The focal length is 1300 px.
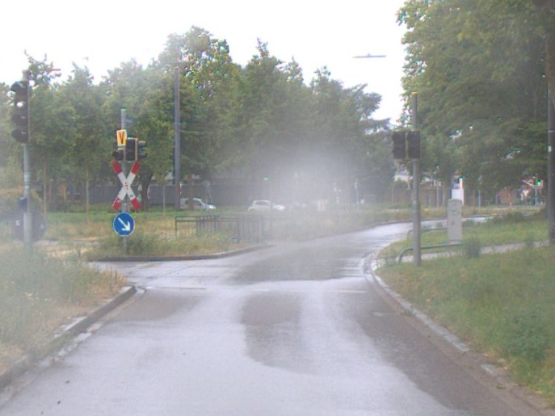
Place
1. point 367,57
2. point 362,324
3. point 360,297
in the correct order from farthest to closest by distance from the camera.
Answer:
point 367,57 > point 360,297 > point 362,324

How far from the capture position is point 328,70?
6710 centimetres

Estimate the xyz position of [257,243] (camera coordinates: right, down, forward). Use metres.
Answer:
(-0.68, 1.15, 44.67)

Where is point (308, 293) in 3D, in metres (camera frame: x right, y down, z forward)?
(0.52, 1.40, 22.38)

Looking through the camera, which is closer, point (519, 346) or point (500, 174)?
point (519, 346)

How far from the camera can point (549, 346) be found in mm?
12805

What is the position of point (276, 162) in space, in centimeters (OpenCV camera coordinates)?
(-3, -179, 5406)

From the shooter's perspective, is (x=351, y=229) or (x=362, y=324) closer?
(x=362, y=324)

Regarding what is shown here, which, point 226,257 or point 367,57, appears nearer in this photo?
point 226,257

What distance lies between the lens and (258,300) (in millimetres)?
20664

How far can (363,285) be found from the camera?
24844 millimetres

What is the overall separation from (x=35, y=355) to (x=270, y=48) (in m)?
42.3

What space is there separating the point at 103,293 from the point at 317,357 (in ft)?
22.4

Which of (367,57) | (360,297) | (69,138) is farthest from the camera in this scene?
(367,57)

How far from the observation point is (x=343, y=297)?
21.7 m

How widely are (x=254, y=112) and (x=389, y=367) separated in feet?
135

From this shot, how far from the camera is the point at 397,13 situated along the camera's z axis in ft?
254

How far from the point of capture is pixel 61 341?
1246 centimetres

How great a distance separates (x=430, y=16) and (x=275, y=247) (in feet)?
109

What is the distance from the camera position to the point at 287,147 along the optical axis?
53663mm

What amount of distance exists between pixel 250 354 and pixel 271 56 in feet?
131

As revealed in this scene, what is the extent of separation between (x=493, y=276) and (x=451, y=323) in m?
6.20

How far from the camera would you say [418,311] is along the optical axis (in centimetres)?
1870
